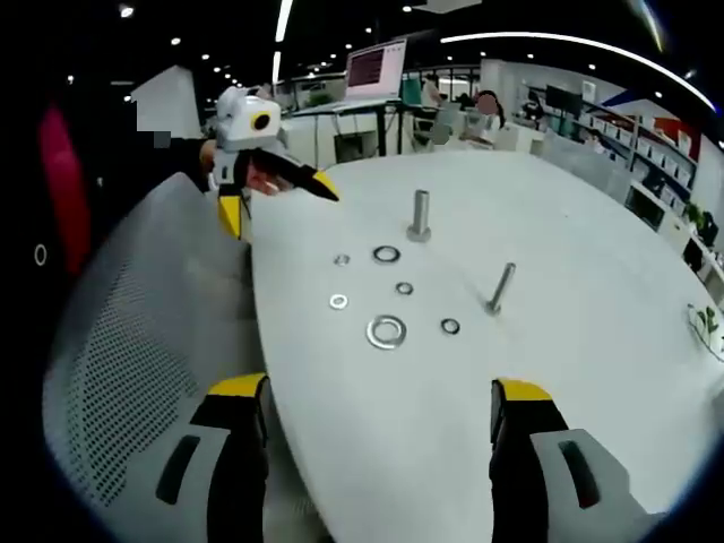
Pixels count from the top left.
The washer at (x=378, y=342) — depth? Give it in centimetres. About 20.8 cm.
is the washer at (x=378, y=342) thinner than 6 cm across Yes.
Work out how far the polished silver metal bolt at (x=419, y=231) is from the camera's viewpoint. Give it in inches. About 12.2 in.
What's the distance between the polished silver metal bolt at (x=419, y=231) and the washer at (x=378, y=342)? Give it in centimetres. About 16.7 cm.
